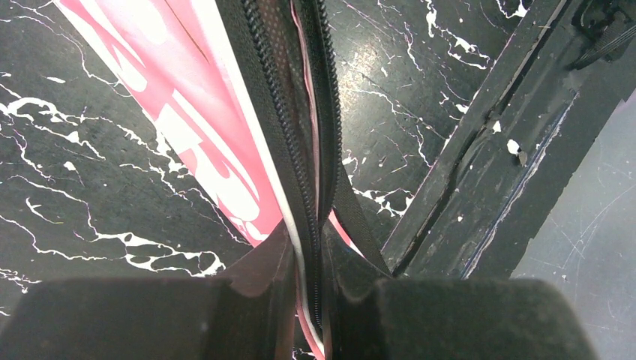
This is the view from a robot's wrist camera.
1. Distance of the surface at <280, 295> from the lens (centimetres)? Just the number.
7.8
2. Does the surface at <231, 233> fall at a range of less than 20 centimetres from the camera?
No
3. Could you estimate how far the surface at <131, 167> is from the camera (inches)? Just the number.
9.5
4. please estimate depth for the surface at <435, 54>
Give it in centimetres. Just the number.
28.6
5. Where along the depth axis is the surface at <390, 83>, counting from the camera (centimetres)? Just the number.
28.1
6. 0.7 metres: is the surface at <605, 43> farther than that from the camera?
No
